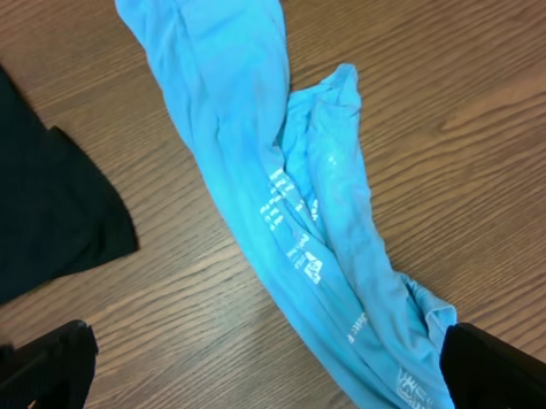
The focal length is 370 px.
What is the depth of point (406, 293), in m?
0.304
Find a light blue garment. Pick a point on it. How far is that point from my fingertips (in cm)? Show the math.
Where the fingertips would meet: at (267, 342), depth: about 9.5 cm
Light blue garment: at (283, 195), depth: about 34.5 cm
Forward = object depth - fingertip depth = 34.5 - 9.5 = 25.0 cm
Right of the fingertips: about 1.4 cm
Down from the fingertips: about -4.4 cm
Distance = sqrt(forward^2 + right^2 + down^2) = sqrt(25.0^2 + 1.4^2 + (-4.4)^2) = 25.4 cm
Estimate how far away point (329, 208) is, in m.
0.317
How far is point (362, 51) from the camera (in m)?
0.383
